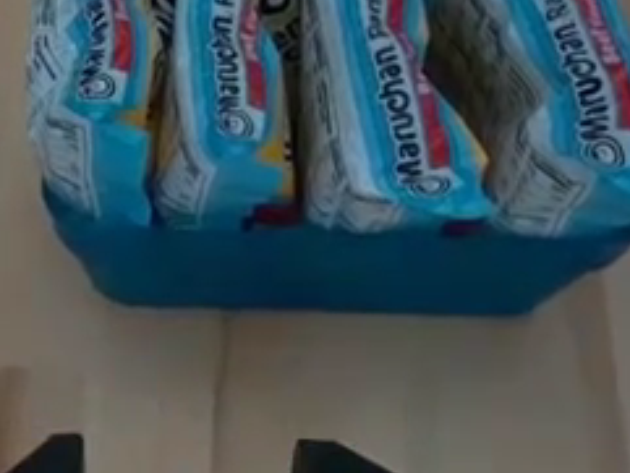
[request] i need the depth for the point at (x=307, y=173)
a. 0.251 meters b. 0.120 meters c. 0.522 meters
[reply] a.
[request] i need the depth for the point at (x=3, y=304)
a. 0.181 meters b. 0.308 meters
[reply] b.
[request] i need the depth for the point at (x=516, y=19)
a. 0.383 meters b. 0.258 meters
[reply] b.
